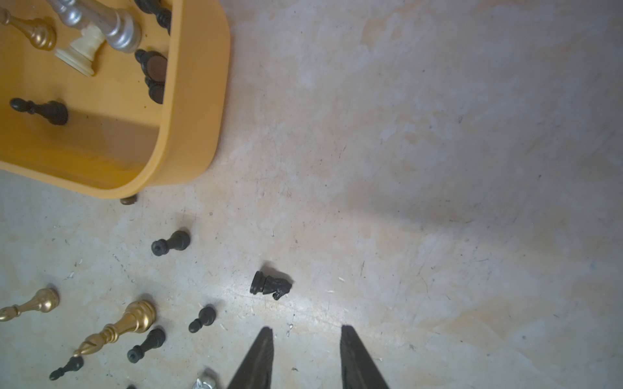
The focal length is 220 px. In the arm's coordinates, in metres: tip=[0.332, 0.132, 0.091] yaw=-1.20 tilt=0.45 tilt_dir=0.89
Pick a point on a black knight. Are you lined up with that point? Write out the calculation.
Black knight: pixel (271, 287)
Going straight down, the gripper lands at: (333, 265)
Offset right in the picture: about -0.048 m
Offset up in the picture: about -0.018 m
Picture right, in the arm's axes = (cos(yaw), sin(yaw)) = (cos(-1.20), sin(-1.20)) = (0.362, -0.932)
Picture up, in the arm's axes = (-sin(yaw), cos(yaw)) = (0.932, 0.362)
Move = offset right * picture right + offset up * picture up = -0.048 * (0.362, -0.932) + (-0.018) * (0.932, 0.362) = (-0.034, 0.038) m
Target = tip + move = (0.332, 0.132) + (-0.034, 0.038) = (0.298, 0.170) m
Distance to move = sqrt((-0.034)^2 + 0.038^2) = 0.051 m
Lined up (within 0.02 m)? 0.051 >= 0.02, so no
